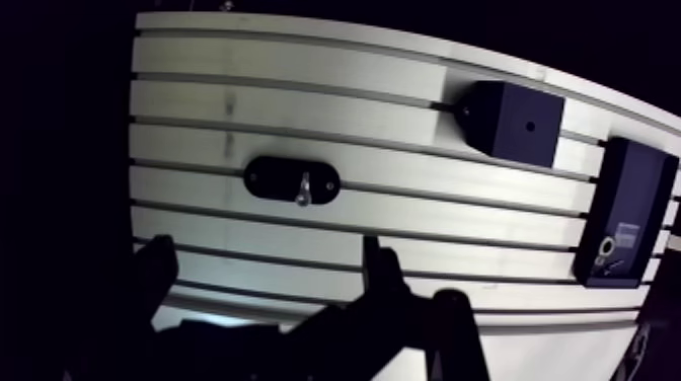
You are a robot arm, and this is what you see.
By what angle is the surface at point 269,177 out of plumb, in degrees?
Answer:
75
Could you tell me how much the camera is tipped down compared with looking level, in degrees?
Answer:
74
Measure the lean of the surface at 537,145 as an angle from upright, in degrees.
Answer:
90
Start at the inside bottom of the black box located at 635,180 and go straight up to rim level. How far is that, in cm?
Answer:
2.5
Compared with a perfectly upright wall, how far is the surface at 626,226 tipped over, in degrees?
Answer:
89
